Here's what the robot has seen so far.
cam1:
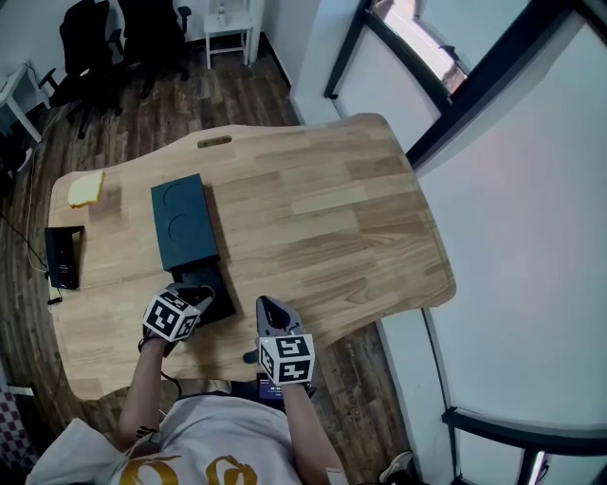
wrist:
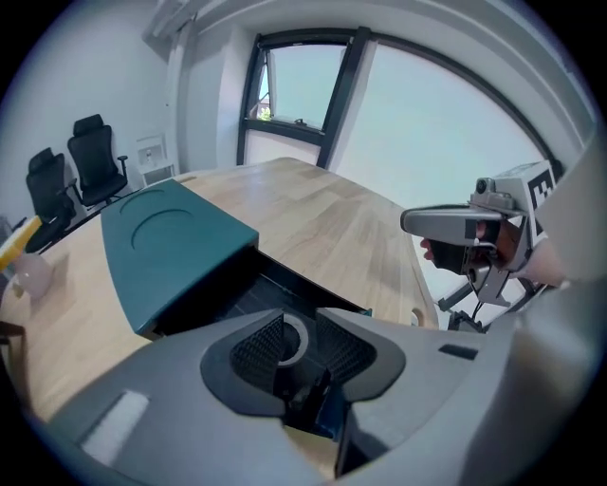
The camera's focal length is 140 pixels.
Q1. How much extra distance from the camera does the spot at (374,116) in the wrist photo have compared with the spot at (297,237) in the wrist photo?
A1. It's 46.6cm farther away.

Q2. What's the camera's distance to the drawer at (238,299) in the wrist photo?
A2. 16.4cm from the camera.

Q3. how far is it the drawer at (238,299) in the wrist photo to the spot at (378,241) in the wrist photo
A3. About 34.0cm.

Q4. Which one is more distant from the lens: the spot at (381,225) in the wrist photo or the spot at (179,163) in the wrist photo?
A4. It's the spot at (179,163) in the wrist photo.

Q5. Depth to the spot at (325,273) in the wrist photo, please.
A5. Roughly 23.3cm from the viewpoint.

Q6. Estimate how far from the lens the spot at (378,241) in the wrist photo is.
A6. Depth: 34.9cm.

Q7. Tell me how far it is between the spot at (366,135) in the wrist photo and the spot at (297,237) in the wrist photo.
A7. About 104.9cm.

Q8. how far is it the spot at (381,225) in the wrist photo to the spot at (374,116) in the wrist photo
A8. Best guess: 90.3cm.

